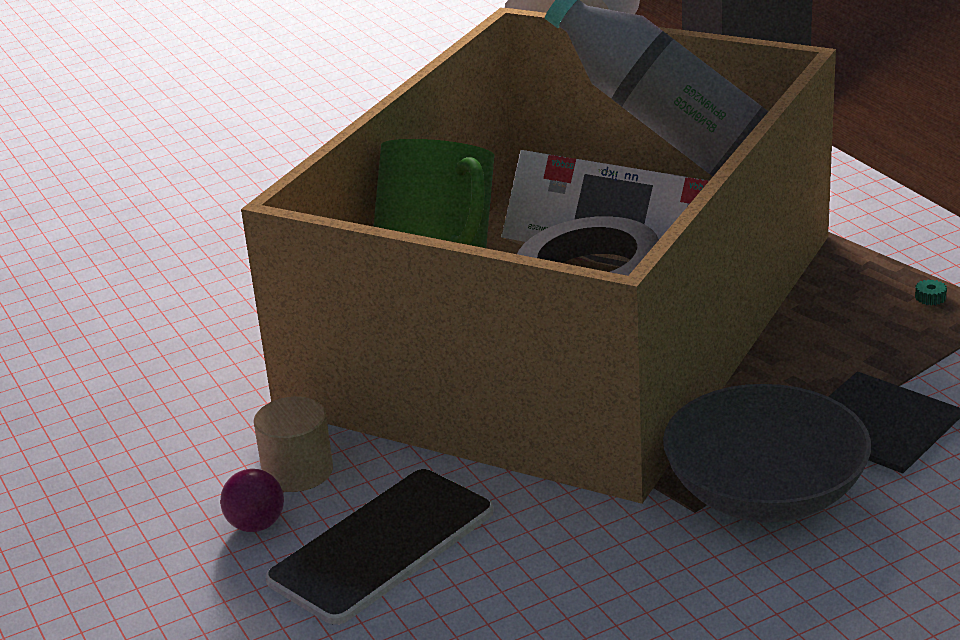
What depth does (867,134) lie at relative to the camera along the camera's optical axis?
3.264 meters

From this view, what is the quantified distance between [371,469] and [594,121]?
17.00 inches

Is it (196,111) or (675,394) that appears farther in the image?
(196,111)

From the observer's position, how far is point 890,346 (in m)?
1.317

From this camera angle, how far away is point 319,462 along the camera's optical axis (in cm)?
121.0

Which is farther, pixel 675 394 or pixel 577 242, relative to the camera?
pixel 577 242

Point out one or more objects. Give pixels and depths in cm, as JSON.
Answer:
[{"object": "phone", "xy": [378, 546], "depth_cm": 114.2}, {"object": "bowl", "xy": [767, 451], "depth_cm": 120.4}]

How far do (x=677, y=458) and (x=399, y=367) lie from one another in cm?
20.4

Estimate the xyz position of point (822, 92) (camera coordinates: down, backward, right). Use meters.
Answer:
(-0.180, -1.370, 0.270)

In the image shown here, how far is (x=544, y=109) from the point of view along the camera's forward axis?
5.012 ft

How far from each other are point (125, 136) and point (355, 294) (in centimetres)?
63.2

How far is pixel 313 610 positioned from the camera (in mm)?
1096

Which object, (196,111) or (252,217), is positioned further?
(196,111)

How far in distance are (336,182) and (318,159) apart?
0.109 feet

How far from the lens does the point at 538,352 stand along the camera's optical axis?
3.769 ft

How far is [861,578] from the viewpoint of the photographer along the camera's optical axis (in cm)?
109.4

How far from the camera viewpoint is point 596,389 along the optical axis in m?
1.141

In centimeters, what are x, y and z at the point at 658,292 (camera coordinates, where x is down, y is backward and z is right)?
(-1.8, -112.1, 11.5)
